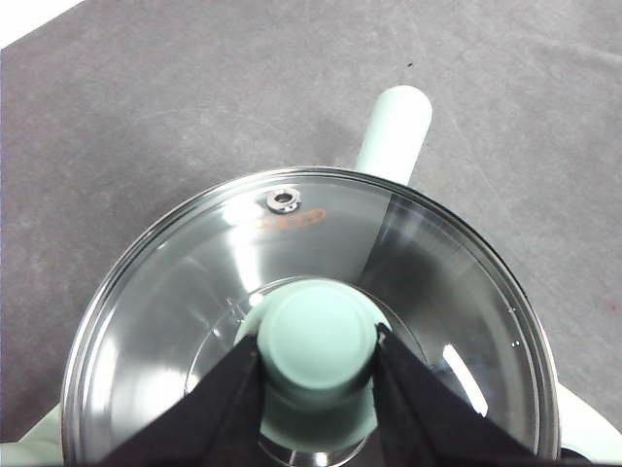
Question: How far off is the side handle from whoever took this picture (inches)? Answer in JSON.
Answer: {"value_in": 8.8}

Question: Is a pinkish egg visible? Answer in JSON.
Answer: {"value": false}

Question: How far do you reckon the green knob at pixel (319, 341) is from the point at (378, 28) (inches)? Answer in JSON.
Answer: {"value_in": 15.6}

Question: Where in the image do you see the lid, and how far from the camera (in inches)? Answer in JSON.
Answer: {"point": [174, 292], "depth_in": 6.6}

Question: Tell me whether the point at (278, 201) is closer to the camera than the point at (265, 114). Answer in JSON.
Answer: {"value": true}

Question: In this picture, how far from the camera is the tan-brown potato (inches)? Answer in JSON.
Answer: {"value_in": null}

